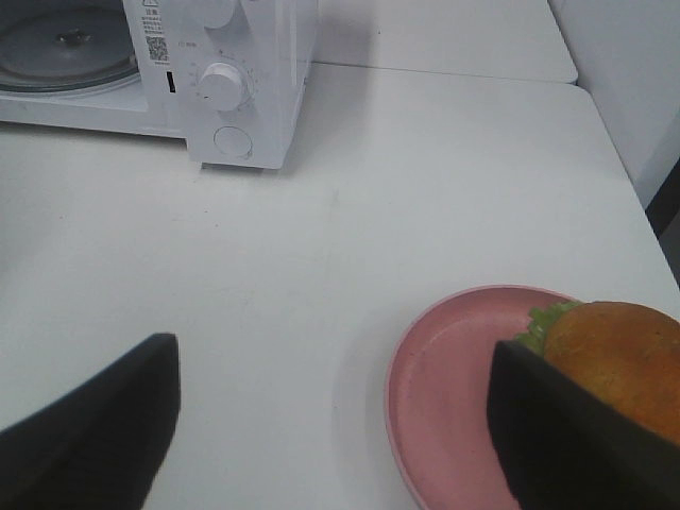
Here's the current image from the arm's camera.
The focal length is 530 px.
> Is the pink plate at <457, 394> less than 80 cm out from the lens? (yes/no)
yes
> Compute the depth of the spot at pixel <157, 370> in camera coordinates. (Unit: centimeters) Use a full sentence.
The spot at pixel <157, 370> sits 10.1 cm from the camera.
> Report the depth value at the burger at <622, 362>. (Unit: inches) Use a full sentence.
From where the picture was taken, the burger at <622, 362> is about 11.3 in away.
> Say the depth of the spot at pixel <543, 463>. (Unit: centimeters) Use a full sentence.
The spot at pixel <543, 463> appears at a camera distance of 9.8 cm.
